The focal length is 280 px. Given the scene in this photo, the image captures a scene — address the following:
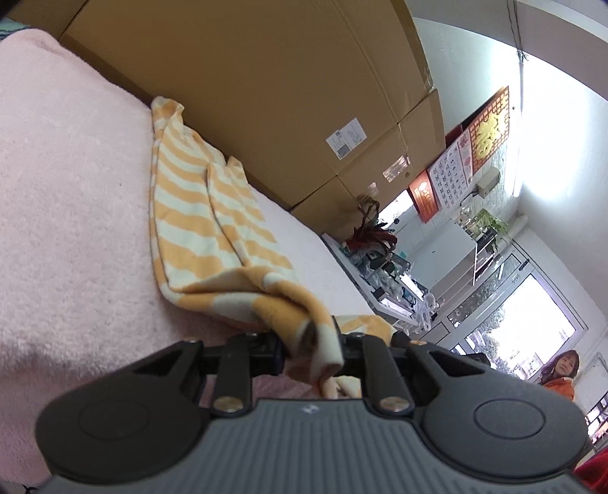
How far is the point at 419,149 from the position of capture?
793mm

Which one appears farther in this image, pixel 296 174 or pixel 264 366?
pixel 296 174

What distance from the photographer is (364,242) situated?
84.5 cm

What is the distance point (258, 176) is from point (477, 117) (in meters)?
0.84

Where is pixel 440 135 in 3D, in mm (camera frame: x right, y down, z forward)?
(413, -382, 799)

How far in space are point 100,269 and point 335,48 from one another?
529 mm

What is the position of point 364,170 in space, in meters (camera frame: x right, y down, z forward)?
(0.140, -0.223, 0.734)

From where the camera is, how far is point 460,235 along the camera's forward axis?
126.8cm

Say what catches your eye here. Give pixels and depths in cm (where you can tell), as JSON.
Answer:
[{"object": "person", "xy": [562, 372]}, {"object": "cluttered white table", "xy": [380, 277], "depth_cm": 85.3}]

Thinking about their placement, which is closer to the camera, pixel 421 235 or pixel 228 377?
pixel 228 377

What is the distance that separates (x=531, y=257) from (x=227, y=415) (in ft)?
8.55

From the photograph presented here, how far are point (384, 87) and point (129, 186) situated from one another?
574 millimetres

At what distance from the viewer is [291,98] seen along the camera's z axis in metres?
0.49

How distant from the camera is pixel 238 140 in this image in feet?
1.67

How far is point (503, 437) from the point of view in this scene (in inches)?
1.65

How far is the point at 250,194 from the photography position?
1.452 feet

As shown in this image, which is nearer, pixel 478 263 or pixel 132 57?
pixel 132 57

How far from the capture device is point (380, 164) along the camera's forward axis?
74.7 centimetres
